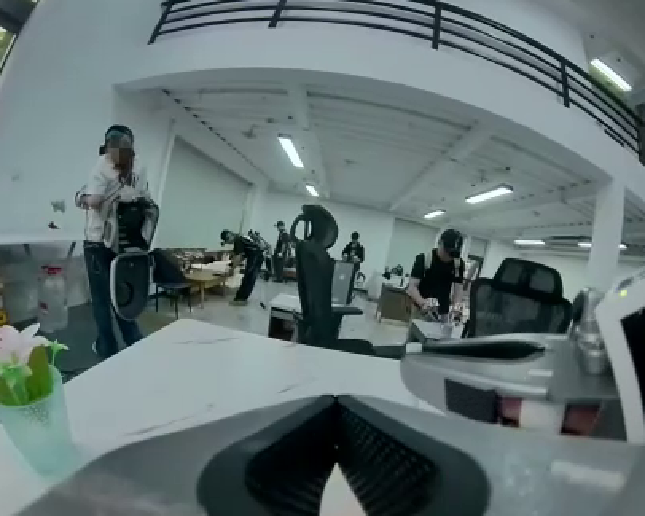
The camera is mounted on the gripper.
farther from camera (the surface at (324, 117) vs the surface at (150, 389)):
The surface at (324, 117)
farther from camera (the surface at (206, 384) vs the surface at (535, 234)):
The surface at (535, 234)
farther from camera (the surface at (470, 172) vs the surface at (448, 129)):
The surface at (470, 172)
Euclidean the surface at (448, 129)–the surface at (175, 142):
3.70 m
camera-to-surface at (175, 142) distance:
3.16 m
